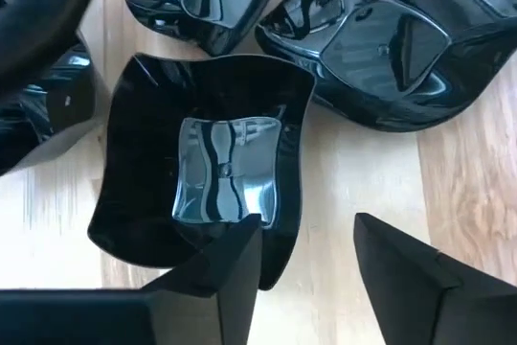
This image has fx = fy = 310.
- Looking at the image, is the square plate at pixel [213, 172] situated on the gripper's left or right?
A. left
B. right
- A.
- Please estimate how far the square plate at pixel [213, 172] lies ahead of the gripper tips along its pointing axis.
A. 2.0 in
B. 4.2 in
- A.
